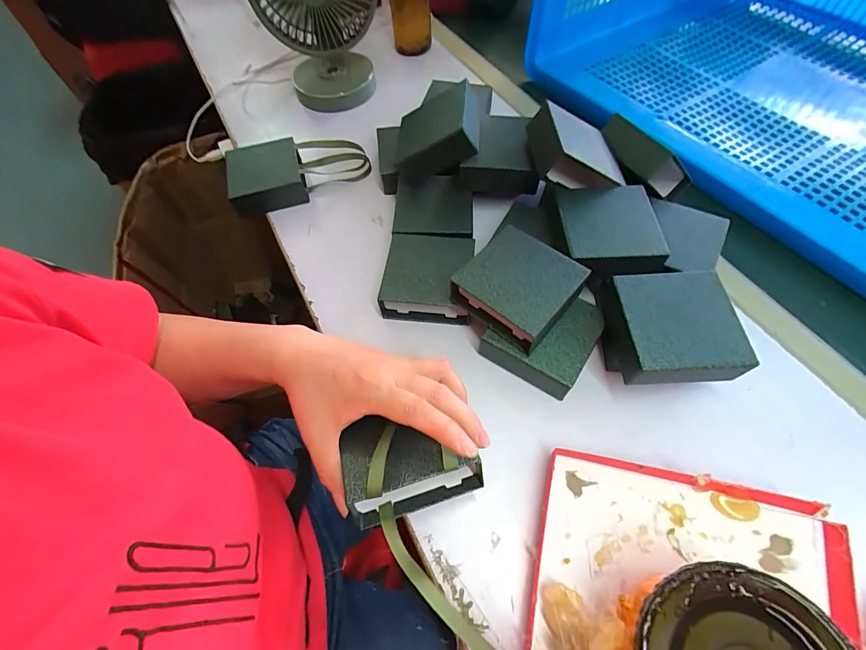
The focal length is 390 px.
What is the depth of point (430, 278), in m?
0.397
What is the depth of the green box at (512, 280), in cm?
36.4
